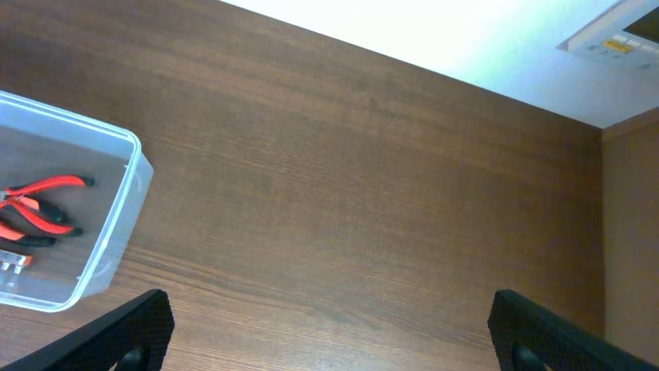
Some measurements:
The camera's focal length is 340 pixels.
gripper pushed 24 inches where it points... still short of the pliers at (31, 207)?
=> Nope
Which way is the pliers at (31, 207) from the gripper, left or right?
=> Left
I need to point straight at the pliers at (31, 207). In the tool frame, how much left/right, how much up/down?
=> 13.5 inches left and 4.4 inches down
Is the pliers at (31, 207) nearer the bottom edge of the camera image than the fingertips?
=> Nope
